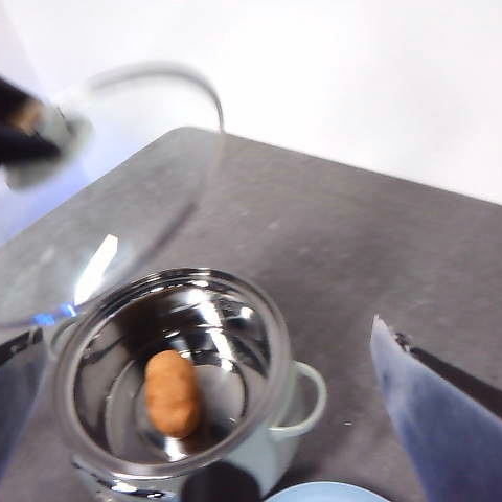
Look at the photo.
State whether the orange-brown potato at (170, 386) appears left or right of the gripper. left
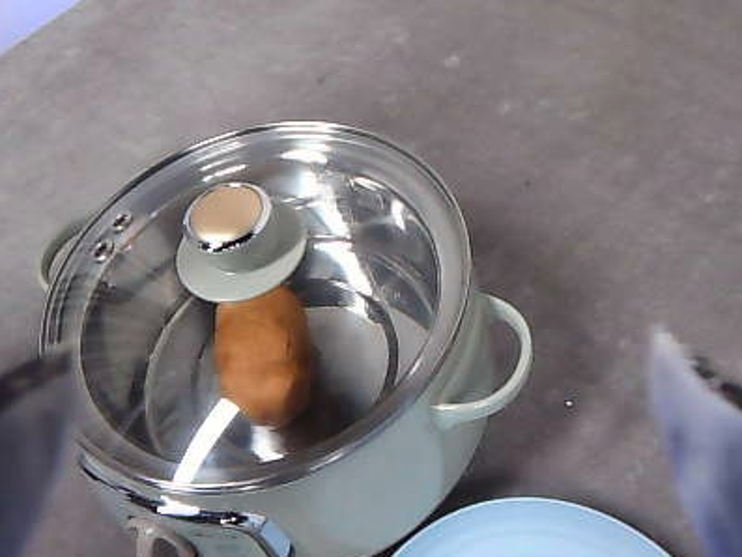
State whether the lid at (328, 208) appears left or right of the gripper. left
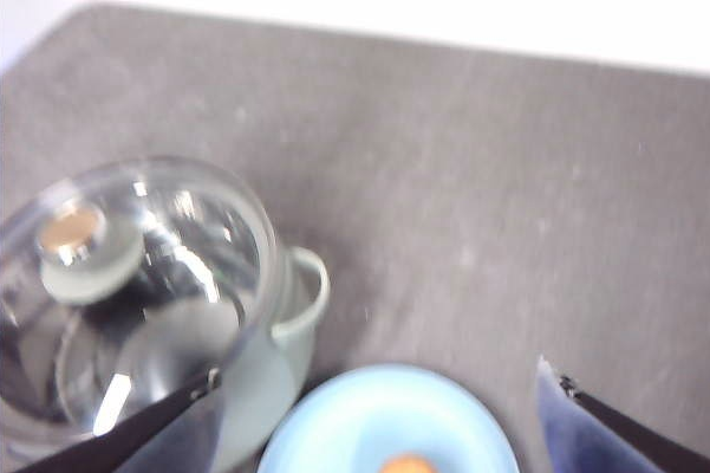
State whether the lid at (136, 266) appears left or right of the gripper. left
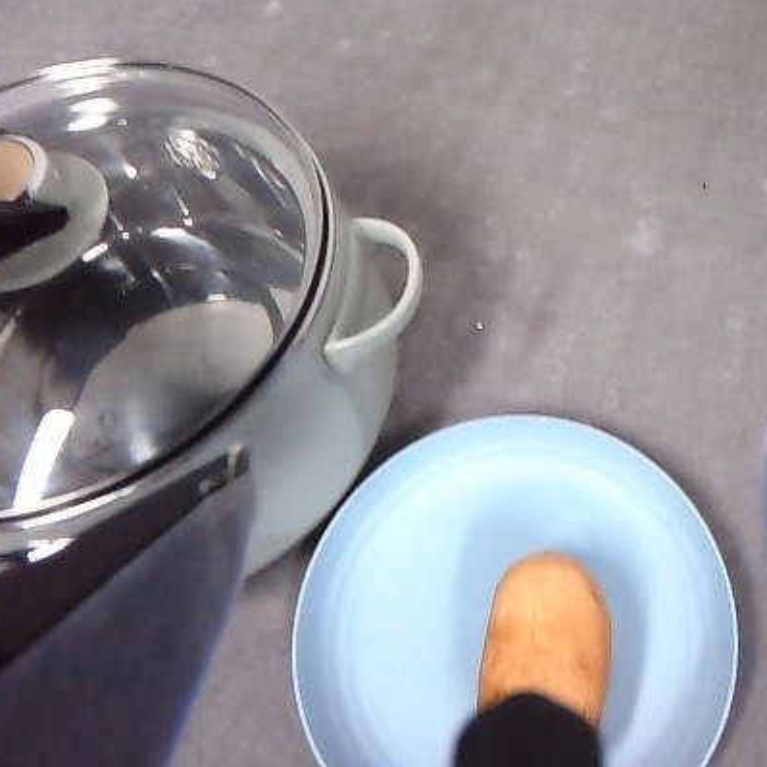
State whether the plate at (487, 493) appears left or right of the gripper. left
